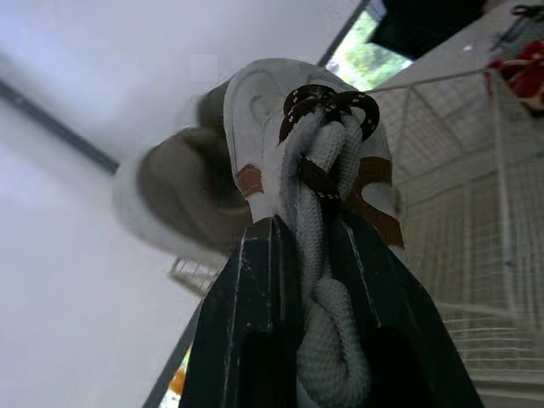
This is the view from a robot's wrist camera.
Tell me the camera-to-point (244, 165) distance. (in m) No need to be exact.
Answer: 0.13 m
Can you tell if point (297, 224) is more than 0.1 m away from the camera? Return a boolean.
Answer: false
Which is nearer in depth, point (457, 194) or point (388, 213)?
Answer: point (388, 213)
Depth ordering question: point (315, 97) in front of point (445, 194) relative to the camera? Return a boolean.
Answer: true
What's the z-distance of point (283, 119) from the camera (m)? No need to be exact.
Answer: 0.09 m
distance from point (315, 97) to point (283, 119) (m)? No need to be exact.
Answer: 0.01 m
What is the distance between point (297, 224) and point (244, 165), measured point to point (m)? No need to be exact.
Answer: 0.06 m
